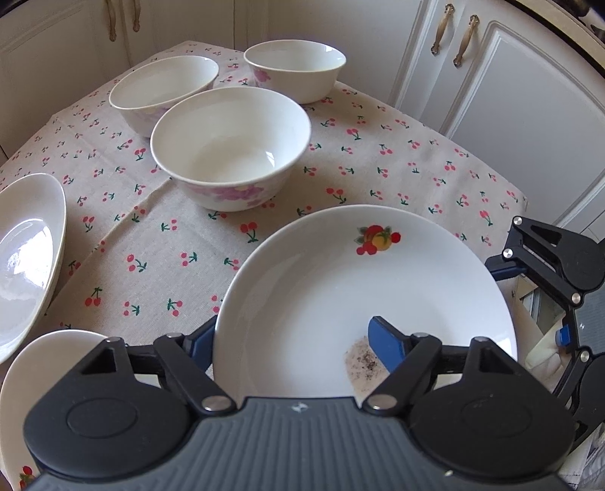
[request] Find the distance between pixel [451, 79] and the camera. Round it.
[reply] 19 inches
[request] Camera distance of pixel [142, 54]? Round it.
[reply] 19 inches
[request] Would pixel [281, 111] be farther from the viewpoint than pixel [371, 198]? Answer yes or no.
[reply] no
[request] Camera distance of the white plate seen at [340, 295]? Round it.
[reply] 7 inches
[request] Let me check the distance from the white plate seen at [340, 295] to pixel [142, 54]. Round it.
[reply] 29 inches
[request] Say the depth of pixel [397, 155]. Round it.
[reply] 10 inches
